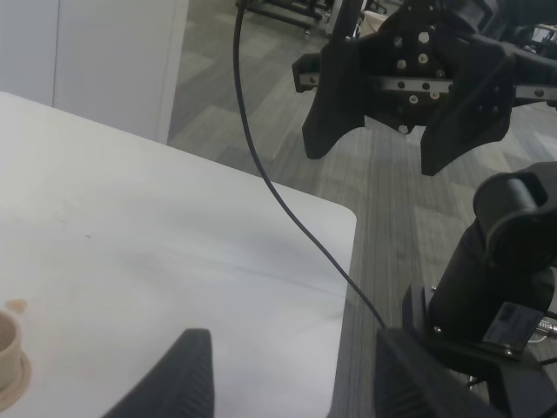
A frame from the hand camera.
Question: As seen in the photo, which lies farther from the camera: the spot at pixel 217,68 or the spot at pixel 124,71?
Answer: Checking the spot at pixel 217,68 against the spot at pixel 124,71, the farther from the camera turns out to be the spot at pixel 217,68.

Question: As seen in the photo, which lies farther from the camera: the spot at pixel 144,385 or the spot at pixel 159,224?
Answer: Checking the spot at pixel 144,385 against the spot at pixel 159,224, the farther from the camera turns out to be the spot at pixel 159,224.

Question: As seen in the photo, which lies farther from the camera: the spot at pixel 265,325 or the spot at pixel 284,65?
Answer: Checking the spot at pixel 265,325 against the spot at pixel 284,65, the farther from the camera turns out to be the spot at pixel 284,65.

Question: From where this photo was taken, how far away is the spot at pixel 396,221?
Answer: Seen from the camera, the spot at pixel 396,221 lies at a depth of 2.06m.

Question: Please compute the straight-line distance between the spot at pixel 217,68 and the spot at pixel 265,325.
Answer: The spot at pixel 217,68 and the spot at pixel 265,325 are 2.60m apart.

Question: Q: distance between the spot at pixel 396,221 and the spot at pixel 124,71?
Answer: The distance separating the spot at pixel 396,221 and the spot at pixel 124,71 is roughly 1.22m.

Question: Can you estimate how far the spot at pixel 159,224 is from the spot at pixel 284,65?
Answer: The spot at pixel 284,65 and the spot at pixel 159,224 sit about 2.89m from each other.

